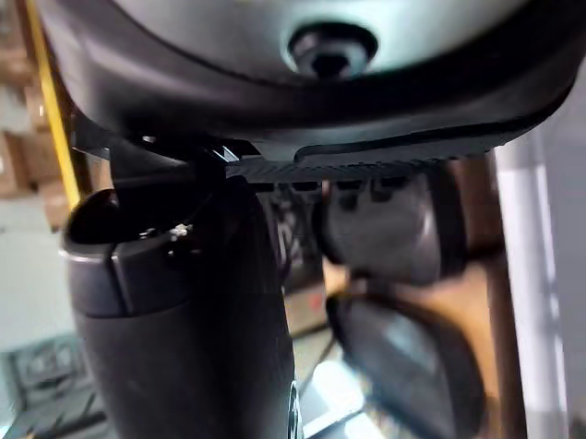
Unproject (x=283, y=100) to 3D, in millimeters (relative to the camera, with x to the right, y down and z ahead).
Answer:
(-2, -21, 50)

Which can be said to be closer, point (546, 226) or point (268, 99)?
point (268, 99)

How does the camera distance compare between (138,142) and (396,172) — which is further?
(396,172)

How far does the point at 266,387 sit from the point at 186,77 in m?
0.069

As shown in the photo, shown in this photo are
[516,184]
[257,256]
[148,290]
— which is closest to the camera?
[148,290]

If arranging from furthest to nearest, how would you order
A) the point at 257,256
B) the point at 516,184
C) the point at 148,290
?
the point at 516,184 > the point at 257,256 > the point at 148,290

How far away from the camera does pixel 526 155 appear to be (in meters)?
0.201

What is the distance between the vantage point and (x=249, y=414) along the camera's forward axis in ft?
0.199

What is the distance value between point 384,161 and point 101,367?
74 millimetres

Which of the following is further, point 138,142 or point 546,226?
point 546,226

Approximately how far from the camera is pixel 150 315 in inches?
1.72

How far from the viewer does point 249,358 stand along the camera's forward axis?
0.060 metres

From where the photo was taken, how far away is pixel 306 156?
0.068 m

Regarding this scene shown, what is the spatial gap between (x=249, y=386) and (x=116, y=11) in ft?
0.236

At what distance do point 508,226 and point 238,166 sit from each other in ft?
0.782

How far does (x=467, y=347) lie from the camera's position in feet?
0.912

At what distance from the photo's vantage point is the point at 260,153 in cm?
6.6

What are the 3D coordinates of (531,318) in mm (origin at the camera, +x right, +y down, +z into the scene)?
(201, 84, 228)

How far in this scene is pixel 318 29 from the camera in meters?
0.041

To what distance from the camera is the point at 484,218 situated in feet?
0.786

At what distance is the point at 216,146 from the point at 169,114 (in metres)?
0.012

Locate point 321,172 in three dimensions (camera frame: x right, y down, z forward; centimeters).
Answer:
(0.8, -1.4, 8.1)

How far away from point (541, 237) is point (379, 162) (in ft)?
0.730
